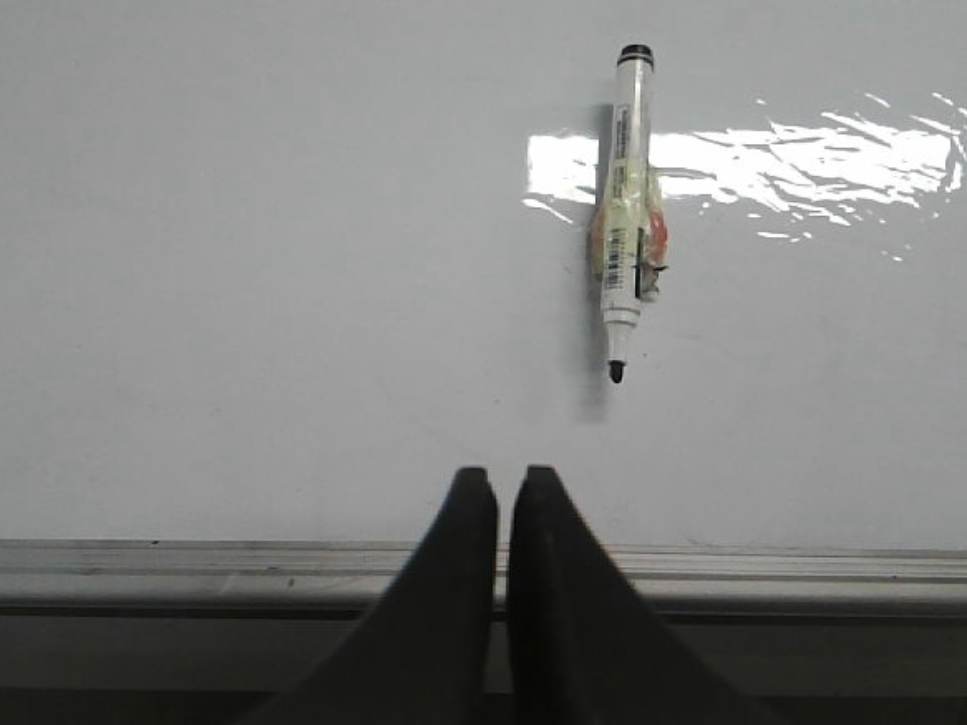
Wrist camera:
I'm aiming for the marker: left or right from here? Reply in plain English. Answer: The marker lies to the gripper's right.
Give the along-axis distance from the fingertip plane to the marker. Reply in plain English. Answer: The forward offset of the marker from the gripper's fingertips along the tool axis is 0.191 m.
Whether the large glossy white whiteboard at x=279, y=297 is to the gripper's right. Answer: nope
How far ahead of your fingertips is the large glossy white whiteboard, counting only the way the gripper faces? Reply in plain English. Answer: Depth-wise, along the approach, the large glossy white whiteboard lies in front of the fingers by 0.198 m.
